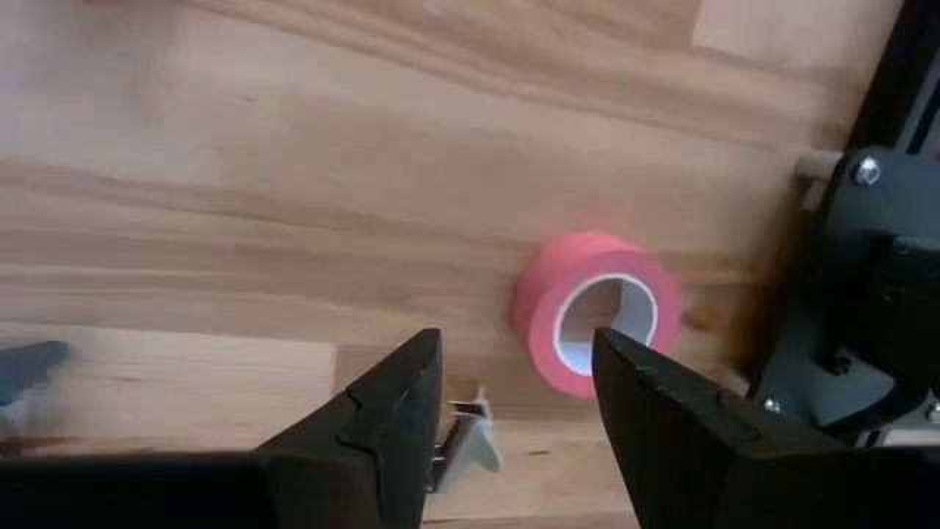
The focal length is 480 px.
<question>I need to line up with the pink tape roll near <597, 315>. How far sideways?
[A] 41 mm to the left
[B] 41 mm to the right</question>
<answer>B</answer>
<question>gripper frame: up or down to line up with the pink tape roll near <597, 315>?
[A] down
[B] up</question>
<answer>A</answer>
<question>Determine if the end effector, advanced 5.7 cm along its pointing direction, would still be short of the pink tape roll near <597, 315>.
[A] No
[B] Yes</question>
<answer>B</answer>
